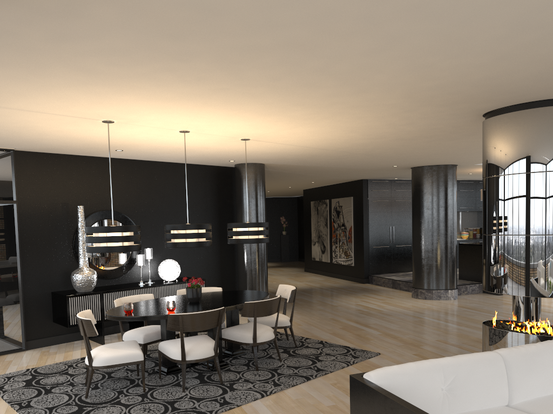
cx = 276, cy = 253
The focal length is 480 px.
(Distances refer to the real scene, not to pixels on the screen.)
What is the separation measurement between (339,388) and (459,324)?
3494 millimetres

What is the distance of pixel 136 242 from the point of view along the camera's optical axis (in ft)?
25.0

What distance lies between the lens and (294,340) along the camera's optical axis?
20.5 ft

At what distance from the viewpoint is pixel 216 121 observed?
493 cm

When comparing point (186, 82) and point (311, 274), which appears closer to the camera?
point (186, 82)

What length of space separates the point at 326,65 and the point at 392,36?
0.59 meters

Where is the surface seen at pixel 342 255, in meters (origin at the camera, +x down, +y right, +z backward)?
(0.07, 1.87, -13.45)

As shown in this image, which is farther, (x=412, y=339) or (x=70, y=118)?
(x=412, y=339)

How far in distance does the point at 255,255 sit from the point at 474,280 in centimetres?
532

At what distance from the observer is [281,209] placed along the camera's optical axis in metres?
20.1

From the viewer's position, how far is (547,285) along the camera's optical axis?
14.7 ft

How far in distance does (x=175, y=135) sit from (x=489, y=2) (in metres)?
3.97

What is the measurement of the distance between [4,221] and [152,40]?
4.69 metres

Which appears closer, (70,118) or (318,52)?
(318,52)

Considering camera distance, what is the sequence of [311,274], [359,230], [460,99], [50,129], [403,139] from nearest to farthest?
[460,99], [50,129], [403,139], [359,230], [311,274]

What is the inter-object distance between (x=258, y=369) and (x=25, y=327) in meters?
3.48

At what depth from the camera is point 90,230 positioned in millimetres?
4665

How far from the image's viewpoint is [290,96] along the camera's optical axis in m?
4.04

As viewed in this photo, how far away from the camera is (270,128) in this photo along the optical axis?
17.7 feet

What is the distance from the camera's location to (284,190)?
16.0 m

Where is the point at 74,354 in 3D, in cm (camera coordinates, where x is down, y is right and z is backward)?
(135, -266, -629)

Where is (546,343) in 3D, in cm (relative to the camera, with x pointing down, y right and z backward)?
(62, 184, -325)

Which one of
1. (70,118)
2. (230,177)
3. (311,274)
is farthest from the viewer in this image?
(311,274)
